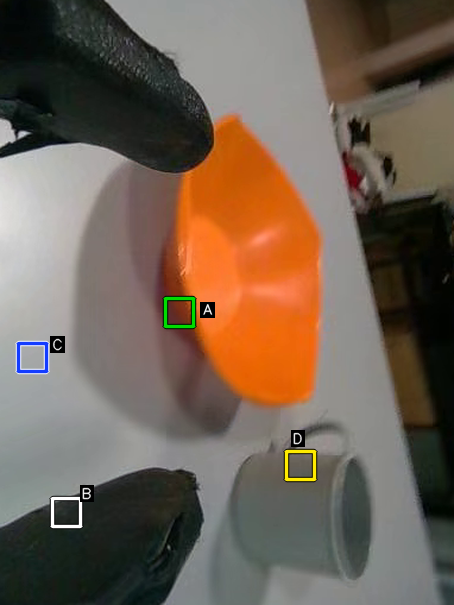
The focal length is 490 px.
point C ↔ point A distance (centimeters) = 10.4
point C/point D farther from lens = point D
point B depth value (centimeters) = 8.6
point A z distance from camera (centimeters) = 31.6
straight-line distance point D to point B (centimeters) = 28.7
